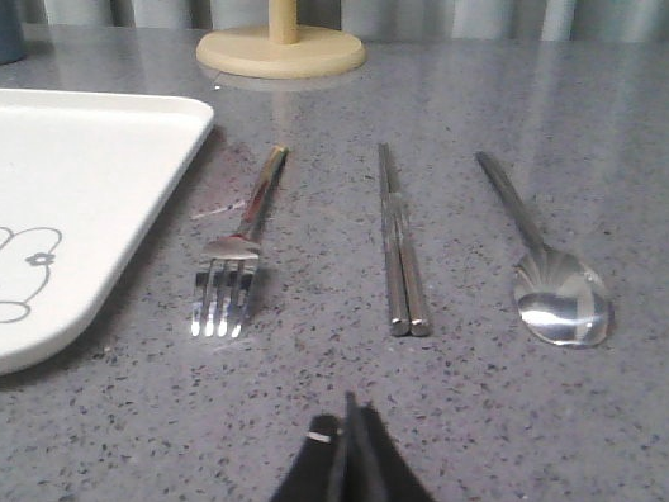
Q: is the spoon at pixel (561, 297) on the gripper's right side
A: Yes.
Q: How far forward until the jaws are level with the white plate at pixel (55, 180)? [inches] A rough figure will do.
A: Measured along the approach axis, the fingertips are short of the white plate at pixel (55, 180) by 9 in.
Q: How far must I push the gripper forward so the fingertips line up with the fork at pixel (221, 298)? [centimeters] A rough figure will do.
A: In the gripper's forward direction, the gap from the tips to the fork at pixel (221, 298) measures 12 cm.
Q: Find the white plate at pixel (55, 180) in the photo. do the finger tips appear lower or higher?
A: The finger tips are lower in the photo.
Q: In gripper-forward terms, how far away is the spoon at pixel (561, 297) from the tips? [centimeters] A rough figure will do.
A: Along the tool axis, the spoon at pixel (561, 297) sits beyond the tool tip by 14 cm.
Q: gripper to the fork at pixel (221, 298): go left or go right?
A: From the hand's current position, the fork at pixel (221, 298) is to the left.
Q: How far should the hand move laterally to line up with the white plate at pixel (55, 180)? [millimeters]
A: The side-to-side move that centers the gripper on the white plate at pixel (55, 180) is 153 mm left.
